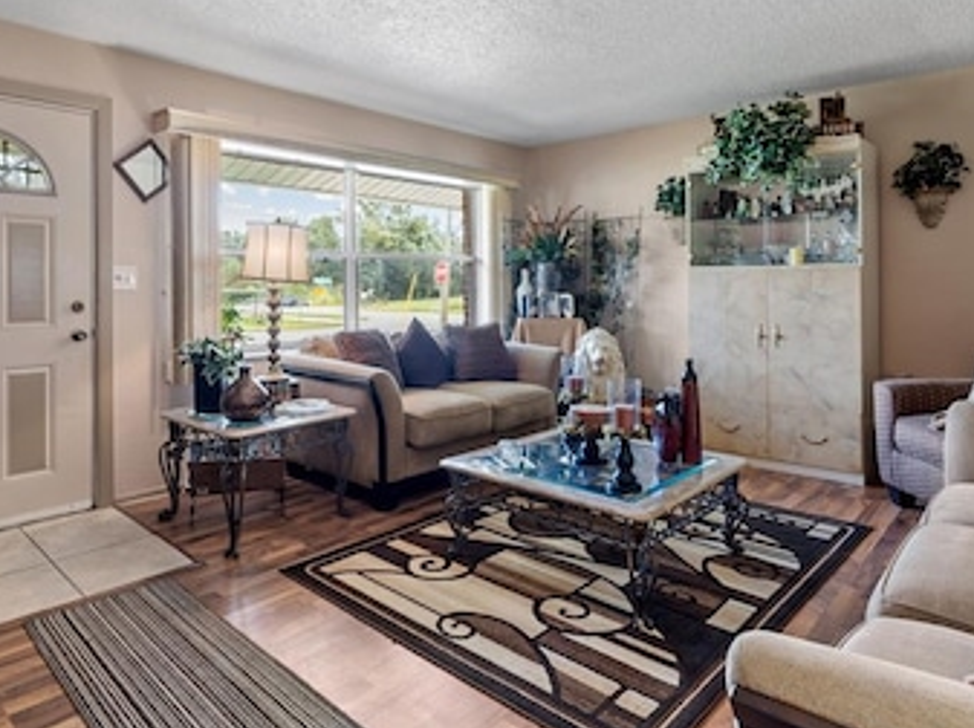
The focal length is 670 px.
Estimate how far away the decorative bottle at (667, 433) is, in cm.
260.2
